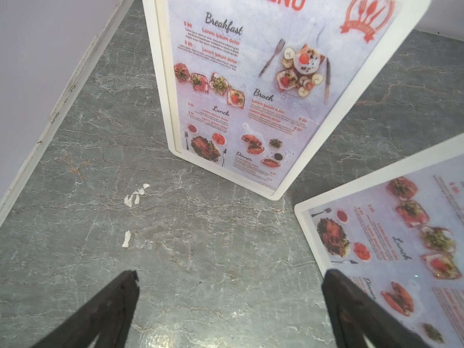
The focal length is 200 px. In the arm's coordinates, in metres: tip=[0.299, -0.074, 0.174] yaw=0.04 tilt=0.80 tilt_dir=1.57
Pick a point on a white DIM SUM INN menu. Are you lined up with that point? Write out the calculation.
White DIM SUM INN menu: at (266, 68)
Going straight down, the gripper lands at: (220, 257)
Gap right in the image ≈ 0.031 m
Gap up in the image ≈ 0.130 m
Image right, in the arm's axes = (cos(yaw), sin(yaw)) = (cos(0.04), sin(0.04)) = (0.999, 0.040)
Image up, in the arm's axes = (-sin(yaw), cos(yaw)) = (-0.040, 0.999)
Move = gap right * image right + gap up * image up = 0.031 * (0.999, 0.040) + 0.130 * (-0.040, 0.999) = (0.026, 0.131) m
Target = tip + move = (0.299, -0.074) + (0.026, 0.131) = (0.325, 0.057) m
Length of the move = sqrt(0.026^2 + 0.131^2) = 0.134 m
Lined up (within 0.02 m)? 0.134 >= 0.02, so no
